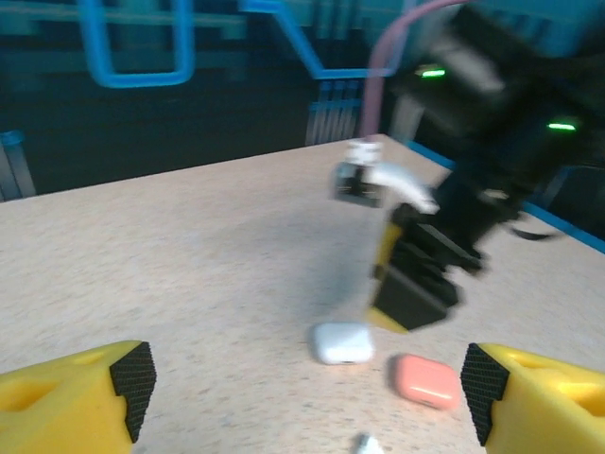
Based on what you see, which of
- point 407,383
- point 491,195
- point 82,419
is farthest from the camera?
point 407,383

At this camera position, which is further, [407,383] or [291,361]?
[291,361]

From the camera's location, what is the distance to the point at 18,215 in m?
0.475

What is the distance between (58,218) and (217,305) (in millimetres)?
262

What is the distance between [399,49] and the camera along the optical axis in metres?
0.777

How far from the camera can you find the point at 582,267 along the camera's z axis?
1.836ft

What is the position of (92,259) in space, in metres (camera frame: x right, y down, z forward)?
(-0.247, 0.039, 0.430)

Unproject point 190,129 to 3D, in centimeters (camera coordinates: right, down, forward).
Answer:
(-18.5, -16.0, 60.5)

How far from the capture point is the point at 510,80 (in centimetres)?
22.7

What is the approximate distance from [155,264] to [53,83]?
268mm

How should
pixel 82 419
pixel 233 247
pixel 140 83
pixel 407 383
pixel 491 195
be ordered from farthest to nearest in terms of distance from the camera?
pixel 140 83 → pixel 233 247 → pixel 407 383 → pixel 491 195 → pixel 82 419

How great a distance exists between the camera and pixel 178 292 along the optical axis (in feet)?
1.340

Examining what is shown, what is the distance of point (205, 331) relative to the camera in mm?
372

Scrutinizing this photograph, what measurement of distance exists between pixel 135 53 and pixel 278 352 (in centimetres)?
43.7

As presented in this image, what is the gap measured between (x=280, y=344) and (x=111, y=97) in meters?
0.411

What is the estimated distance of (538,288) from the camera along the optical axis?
50.3 centimetres

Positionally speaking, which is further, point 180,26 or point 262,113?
point 262,113

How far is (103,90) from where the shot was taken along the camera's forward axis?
499mm

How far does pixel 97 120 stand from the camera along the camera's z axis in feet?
1.688

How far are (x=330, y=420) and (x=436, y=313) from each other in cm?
14.2

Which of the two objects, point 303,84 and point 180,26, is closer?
point 180,26

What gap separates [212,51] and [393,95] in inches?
18.19

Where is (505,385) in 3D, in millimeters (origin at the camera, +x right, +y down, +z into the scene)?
(39, 31, 71)
